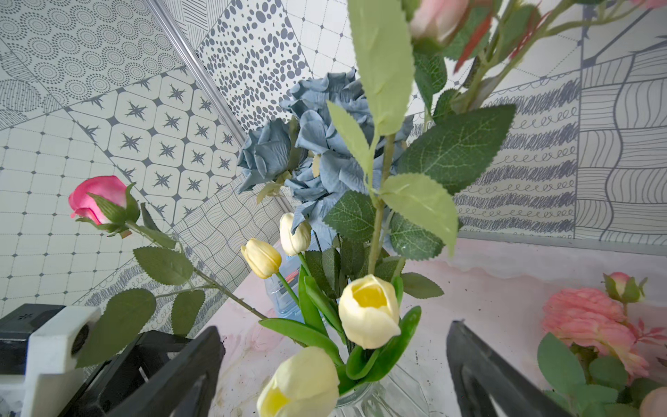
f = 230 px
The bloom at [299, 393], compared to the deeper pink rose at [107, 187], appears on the right side in the image.
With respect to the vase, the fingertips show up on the left side of the frame.
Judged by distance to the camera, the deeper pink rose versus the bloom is farther.
